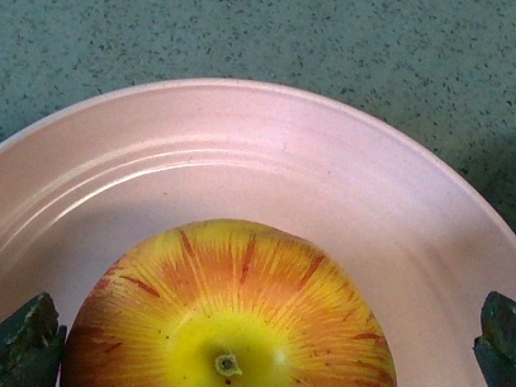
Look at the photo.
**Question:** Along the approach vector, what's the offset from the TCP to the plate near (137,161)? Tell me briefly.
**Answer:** 81 millimetres ahead.

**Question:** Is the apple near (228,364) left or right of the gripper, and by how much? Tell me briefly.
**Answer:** Probably 6 millimetres left.

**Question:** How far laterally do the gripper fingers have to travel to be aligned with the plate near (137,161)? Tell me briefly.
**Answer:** It's 36 millimetres left.

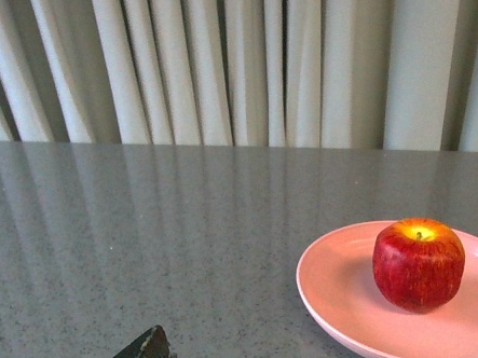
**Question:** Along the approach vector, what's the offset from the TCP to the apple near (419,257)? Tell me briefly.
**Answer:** 186 millimetres ahead.

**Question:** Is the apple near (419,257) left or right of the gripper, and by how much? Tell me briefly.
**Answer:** Probably 75 millimetres right.

